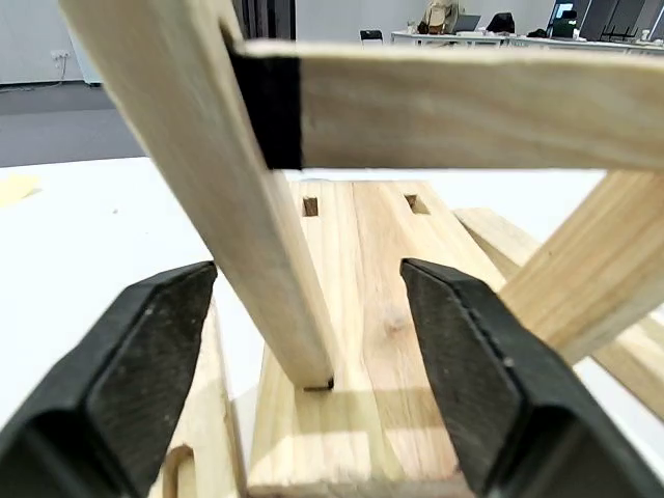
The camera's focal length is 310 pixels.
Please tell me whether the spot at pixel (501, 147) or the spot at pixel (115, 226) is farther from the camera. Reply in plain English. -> The more distant is the spot at pixel (115, 226).
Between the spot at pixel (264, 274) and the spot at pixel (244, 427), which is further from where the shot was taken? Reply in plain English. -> My answer is the spot at pixel (244, 427).
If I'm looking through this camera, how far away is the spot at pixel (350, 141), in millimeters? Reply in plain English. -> Around 62 mm.
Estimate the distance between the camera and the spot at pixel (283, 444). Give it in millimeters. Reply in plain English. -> I'd estimate 118 mm.
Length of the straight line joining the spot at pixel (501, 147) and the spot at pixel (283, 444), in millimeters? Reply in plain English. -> Roughly 118 mm in a straight line.
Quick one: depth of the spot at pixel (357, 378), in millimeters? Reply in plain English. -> Depth: 139 mm.
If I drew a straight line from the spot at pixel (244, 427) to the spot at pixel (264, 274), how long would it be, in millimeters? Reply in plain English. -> Somewhere around 100 mm.
